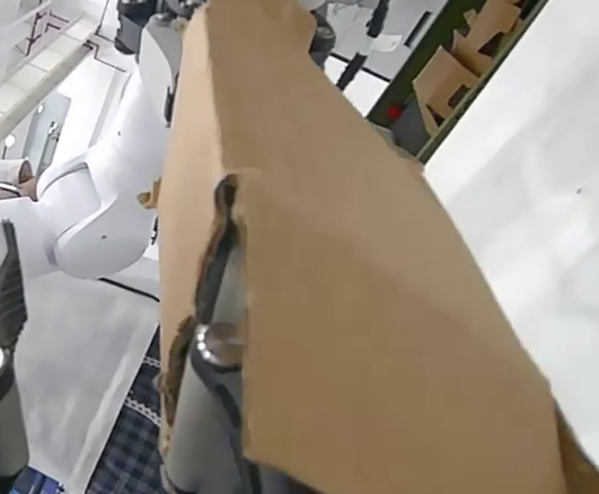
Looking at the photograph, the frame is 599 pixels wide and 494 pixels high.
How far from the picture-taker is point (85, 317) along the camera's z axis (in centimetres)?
70.3

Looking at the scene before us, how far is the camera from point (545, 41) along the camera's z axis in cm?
49.2

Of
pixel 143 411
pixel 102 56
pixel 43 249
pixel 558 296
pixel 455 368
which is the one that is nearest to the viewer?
pixel 455 368

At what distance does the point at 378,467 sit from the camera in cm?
7.7

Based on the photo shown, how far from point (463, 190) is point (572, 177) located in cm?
12.1

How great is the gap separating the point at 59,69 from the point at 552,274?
21.186 ft

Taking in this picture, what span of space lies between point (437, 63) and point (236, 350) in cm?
92.9

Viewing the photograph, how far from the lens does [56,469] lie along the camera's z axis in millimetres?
655

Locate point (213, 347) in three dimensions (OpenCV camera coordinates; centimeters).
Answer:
(-1.2, 1.5, 8.0)

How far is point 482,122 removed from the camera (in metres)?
0.54

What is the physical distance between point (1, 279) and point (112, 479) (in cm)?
67.5

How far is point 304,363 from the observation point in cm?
7.6

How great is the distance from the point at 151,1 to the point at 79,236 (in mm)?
295

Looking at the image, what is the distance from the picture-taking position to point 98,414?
671 millimetres

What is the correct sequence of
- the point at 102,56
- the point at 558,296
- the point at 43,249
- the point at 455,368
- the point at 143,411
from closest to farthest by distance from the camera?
1. the point at 455,368
2. the point at 558,296
3. the point at 43,249
4. the point at 143,411
5. the point at 102,56

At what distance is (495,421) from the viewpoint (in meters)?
0.09

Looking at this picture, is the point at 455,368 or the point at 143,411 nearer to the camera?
the point at 455,368

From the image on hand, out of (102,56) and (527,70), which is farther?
(102,56)

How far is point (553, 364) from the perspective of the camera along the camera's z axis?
14.50 inches

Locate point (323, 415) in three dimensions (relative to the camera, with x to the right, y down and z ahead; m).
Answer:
(0.003, 0.022, 0.075)

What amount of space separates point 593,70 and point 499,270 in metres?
0.15

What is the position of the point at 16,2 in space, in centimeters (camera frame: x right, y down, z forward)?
(-320.7, -290.2, 550.9)

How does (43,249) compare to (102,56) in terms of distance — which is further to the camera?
(102,56)
